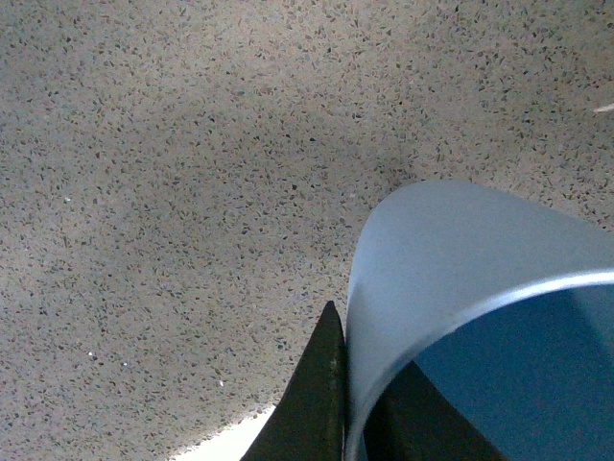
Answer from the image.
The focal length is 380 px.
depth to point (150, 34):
199 millimeters
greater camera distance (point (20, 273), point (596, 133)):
Point (20, 273)
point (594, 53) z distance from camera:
183 millimeters
